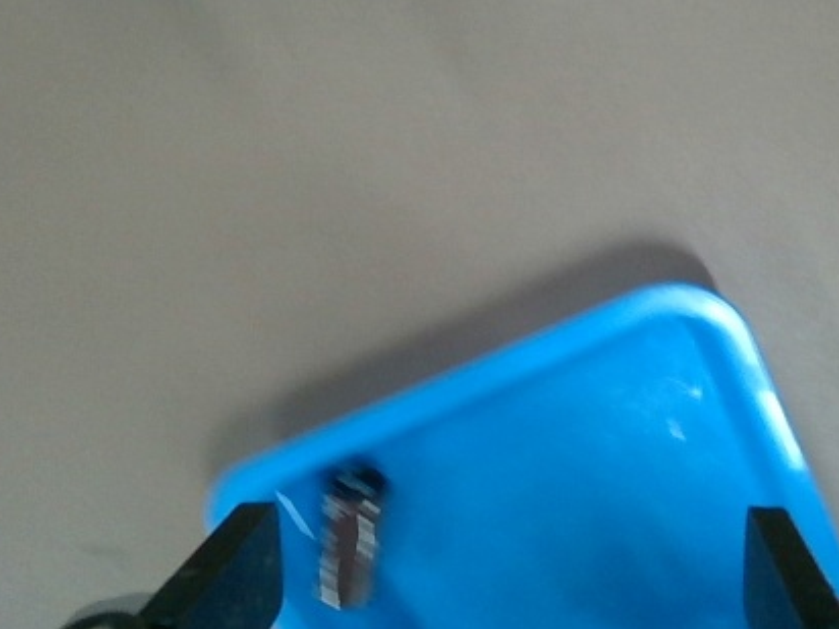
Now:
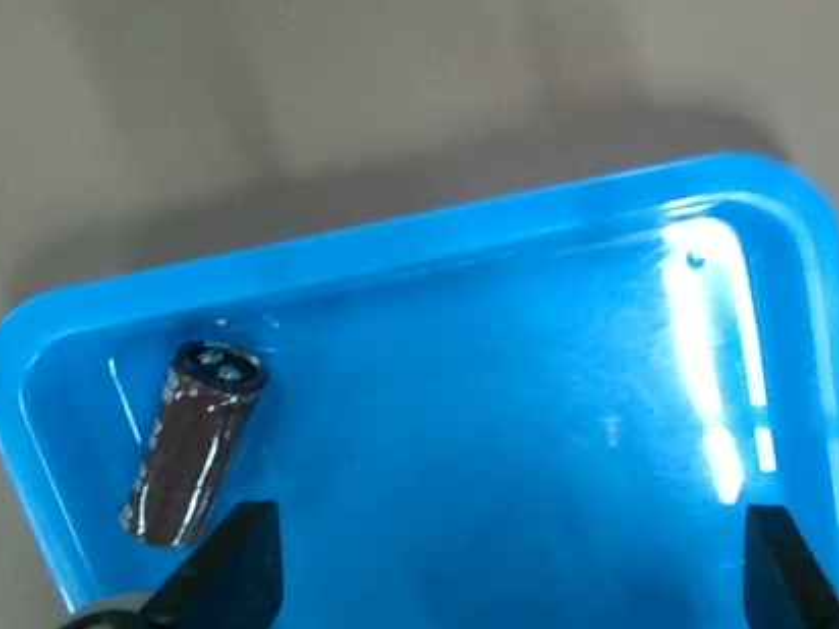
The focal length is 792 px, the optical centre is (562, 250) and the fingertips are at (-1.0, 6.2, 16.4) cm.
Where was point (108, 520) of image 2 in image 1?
[309, 598]
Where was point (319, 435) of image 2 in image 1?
[432, 514]
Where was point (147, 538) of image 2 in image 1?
[342, 606]
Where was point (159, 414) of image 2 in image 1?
[327, 526]
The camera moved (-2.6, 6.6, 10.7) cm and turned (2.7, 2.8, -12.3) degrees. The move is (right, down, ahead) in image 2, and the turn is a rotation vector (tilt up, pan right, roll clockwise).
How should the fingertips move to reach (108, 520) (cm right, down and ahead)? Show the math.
In image 1: (309, 598)
Lens distortion: small
With the camera's turn undone = (309, 598) rotated by (-2.7, -2.8, 12.3) degrees = (184, 581)
Disparity in x = 184 - 108 = 76 px
Pixels from centre = 184 - 562 = -378 px
Depth = (focal length * move right - pixels from centre * move ahead) / disparity = (792 * (-2.6) - (-378) * 10.7) / 76 = (-2059.2 - (-4044.6)) / 76 = 1985.4 / 76 = 26.1 cm
Right of the camera: about -15.1 cm
Down from the camera: about 9.0 cm
From the fingertips = (right, down, depth) - fingertips = (-15.1, 9.0, 26.1) - (-1.0, 6.2, 16.4) = (-14.1, 2.8, 9.7) cm
Is that point where the fingertips would close? no
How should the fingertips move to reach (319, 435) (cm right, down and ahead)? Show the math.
In image 1: (432, 514)
Lens distortion: small
With the camera's turn undone = (432, 514) rotated by (-2.7, -2.8, 12.3) degrees = (331, 520)
Disparity in y = 520 - 435 = 85 px
Pixels from centre = 520 - 250 = 270 px
Depth = (focal length * move down - pixels from centre * move ahead) / disparity = (792 * 6.6 - 270 * 10.7) / 85 = (5227.2 - 2889) / 85 = 2338.2 / 85 = 27.5 cm
Right of the camera = (x - centre x) * depth / focal length = (319 - 562) * 27.5 / 792 = -8.4 cm
Down from the camera = (y - centre y) * depth / focal length = (435 - 250) * 27.5 / 792 = 6.4 cm
From the fingertips = (right, down, depth) - fingertips = (-8.4, 6.4, 27.5) - (-1.0, 6.2, 16.4) = (-7.4, 0.2, 11.1) cm
Is that point where the fingertips would close? no
